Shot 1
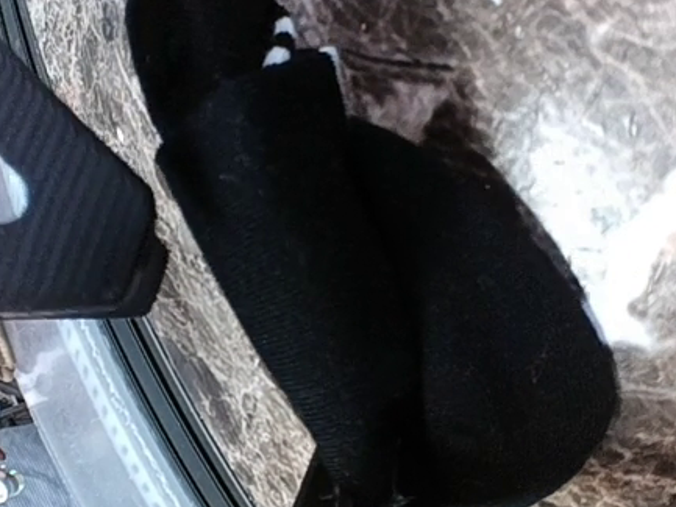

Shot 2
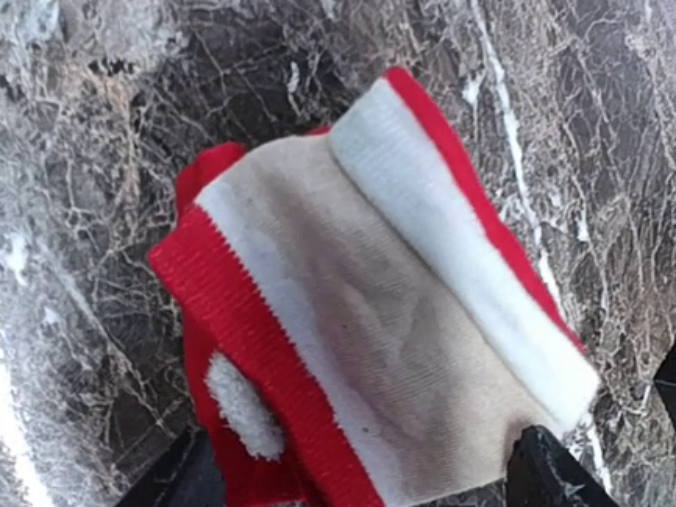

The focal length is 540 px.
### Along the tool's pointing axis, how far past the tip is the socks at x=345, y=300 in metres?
Along the tool axis, the socks at x=345, y=300 sit beyond the tool tip by 0.02 metres.

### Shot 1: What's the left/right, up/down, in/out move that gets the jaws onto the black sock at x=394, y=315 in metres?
In the tool frame, the black sock at x=394, y=315 is offset from the fingertips by 0.00 metres right, 0.05 metres up and 0.00 metres back.

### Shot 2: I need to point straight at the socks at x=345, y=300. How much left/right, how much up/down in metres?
In the plane perpendicular to the gripper's axis, the tool must move to align with the socks at x=345, y=300 by 0.00 metres left and 0.03 metres up.

